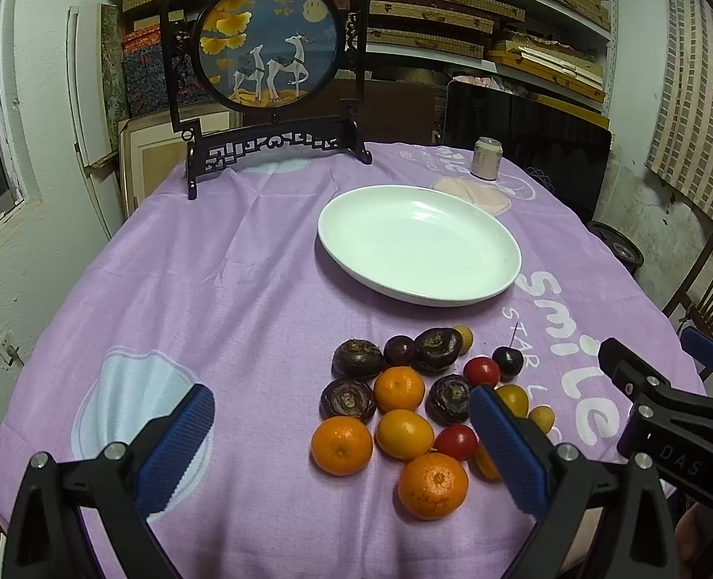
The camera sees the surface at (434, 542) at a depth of 6 in.
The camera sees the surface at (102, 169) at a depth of 41 in.
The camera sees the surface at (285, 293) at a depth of 12 in.
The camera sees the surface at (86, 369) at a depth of 9 in.
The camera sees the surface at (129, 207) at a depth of 49 in.
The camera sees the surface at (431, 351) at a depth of 10 in.
